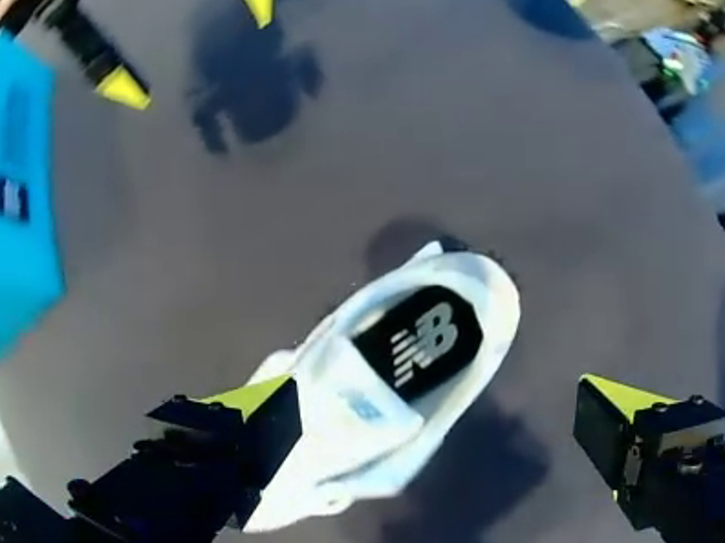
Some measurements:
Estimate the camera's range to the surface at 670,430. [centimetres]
5.5
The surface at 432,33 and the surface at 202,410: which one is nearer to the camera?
surface at 202,410
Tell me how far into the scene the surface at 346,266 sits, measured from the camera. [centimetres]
30.1
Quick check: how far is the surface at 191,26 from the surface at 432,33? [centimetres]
28.3
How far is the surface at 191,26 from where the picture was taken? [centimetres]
35.6
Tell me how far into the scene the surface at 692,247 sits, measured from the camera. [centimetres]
25.4
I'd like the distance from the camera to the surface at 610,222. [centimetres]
27.0
